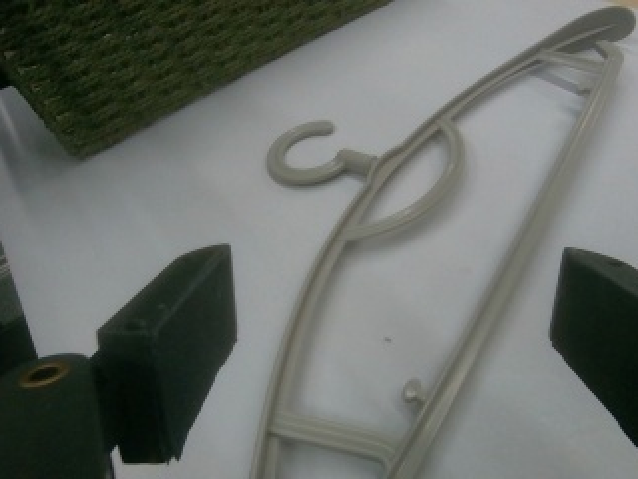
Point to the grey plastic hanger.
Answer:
(401,290)

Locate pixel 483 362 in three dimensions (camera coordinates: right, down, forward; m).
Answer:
(0.073, 0.055, 0.187)

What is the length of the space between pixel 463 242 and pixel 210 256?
17.1 cm

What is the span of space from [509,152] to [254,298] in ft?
0.590

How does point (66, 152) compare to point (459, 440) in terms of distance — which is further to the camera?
point (66, 152)

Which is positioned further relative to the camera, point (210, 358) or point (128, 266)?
point (128, 266)

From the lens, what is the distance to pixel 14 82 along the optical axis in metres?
0.307

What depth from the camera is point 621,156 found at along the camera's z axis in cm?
24.5

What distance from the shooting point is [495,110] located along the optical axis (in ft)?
0.962

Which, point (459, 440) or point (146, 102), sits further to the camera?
point (146, 102)

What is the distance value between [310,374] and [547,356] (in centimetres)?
10.6

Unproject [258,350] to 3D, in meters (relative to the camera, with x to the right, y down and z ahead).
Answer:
(-0.029, 0.054, 0.214)

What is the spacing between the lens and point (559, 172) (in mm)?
242

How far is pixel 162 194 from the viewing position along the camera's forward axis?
303 millimetres

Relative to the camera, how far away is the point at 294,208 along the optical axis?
0.271m

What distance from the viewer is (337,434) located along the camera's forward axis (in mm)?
180

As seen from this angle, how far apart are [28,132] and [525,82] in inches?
15.89

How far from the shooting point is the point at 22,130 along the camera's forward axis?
1.274 ft
